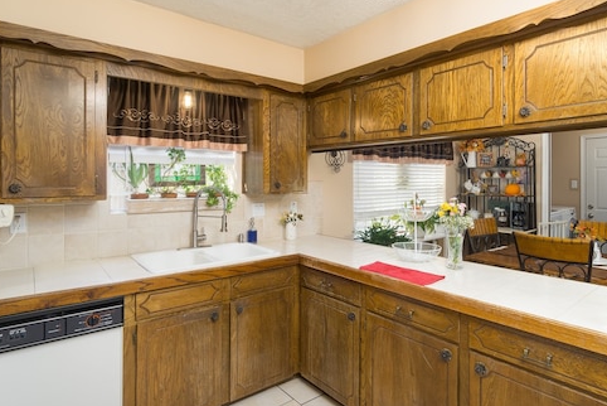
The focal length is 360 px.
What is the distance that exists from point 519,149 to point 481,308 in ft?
13.6

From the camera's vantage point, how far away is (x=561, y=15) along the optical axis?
59.0 inches

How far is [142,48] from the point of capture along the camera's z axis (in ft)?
8.12

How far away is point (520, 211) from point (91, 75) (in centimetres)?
496

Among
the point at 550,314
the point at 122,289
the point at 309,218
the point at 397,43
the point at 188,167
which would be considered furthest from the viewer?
the point at 309,218

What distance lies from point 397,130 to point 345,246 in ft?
3.34

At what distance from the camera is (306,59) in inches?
127

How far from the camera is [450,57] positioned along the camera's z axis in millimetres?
1987

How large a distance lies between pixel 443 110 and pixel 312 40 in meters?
1.49

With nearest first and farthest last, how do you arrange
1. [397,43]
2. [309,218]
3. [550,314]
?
[550,314], [397,43], [309,218]

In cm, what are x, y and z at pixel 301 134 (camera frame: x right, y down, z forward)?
(-1, -59, 304)

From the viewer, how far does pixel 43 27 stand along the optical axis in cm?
216

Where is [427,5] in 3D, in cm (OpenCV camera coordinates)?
(79, -124, 220)

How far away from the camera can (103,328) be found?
1881 mm

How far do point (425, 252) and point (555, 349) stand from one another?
3.36ft

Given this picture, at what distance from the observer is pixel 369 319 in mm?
2038

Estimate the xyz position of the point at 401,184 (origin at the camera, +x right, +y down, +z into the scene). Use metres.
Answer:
(1.24, -0.23, 4.43)

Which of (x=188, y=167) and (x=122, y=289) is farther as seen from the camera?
(x=188, y=167)

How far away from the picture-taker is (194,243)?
272cm

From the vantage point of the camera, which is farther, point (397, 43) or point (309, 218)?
point (309, 218)

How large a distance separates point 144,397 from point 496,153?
5.00 m

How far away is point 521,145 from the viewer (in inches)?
186

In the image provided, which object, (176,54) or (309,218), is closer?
(176,54)
